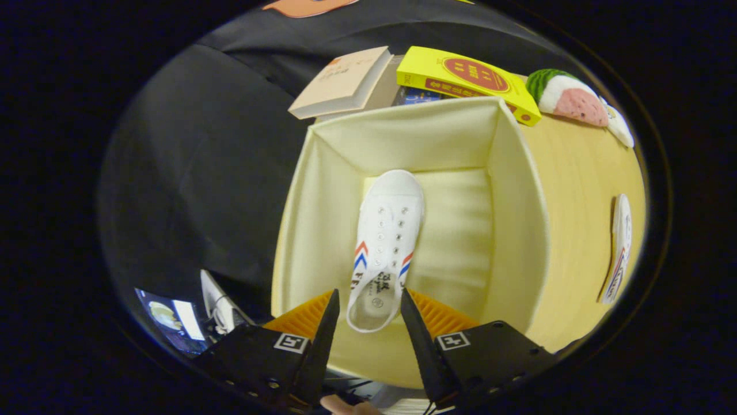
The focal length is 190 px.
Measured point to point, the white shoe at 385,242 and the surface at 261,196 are 62.5 cm apart.
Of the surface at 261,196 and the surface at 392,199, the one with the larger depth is the surface at 261,196.
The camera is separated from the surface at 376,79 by 25.4 cm.
